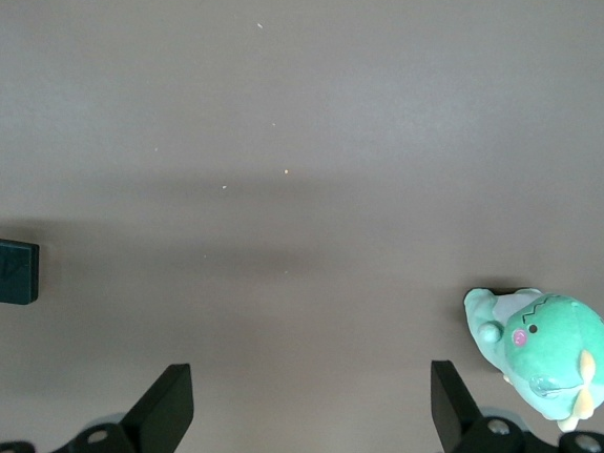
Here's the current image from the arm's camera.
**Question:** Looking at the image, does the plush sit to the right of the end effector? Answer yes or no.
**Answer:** Yes.

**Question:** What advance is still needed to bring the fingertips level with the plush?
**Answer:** 21.0 centimeters.

